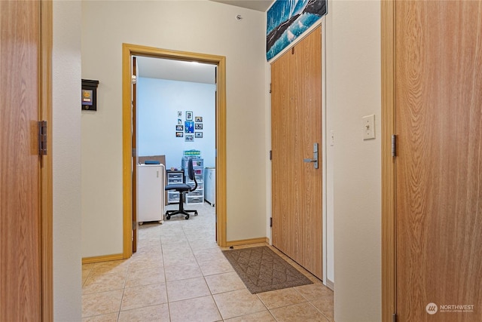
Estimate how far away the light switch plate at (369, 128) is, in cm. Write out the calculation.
Endpoints: (368, 115), (369, 139)
Actual size ≈ 11.5 cm
Apparent size = √((369 − 368)² + (139 − 115)²) = 24 px
Focal length ≈ 250 px
Depth = focal length × actual size ÷ apparent size = 250 × 11.5 ÷ 24 = 119.8 cm
